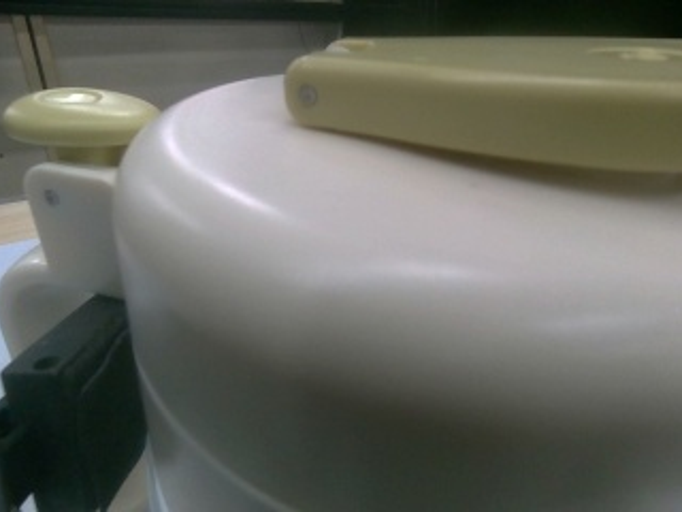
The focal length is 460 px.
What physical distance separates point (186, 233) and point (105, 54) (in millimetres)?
1358

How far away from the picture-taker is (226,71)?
1.37 m

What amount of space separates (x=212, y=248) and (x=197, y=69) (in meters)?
1.43

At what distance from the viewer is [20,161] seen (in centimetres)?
116.2

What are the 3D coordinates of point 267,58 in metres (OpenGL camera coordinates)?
(-0.227, 0.609, -1.428)

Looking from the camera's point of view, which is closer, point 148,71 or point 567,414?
point 567,414

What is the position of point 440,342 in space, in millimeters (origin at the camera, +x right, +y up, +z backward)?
(9, -8, -43)

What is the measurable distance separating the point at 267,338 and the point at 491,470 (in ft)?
0.08

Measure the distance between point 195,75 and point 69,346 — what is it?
141.5 cm

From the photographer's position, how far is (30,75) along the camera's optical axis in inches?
43.11

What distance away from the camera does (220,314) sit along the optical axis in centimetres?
4.9

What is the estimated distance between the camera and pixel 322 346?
45 mm

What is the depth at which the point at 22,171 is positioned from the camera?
117.5 centimetres

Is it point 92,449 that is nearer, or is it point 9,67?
point 92,449

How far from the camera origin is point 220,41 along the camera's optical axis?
1.32m

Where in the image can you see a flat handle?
(548, 97)

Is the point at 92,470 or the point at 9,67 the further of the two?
the point at 9,67

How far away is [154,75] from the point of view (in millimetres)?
1258

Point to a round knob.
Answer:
(79, 116)
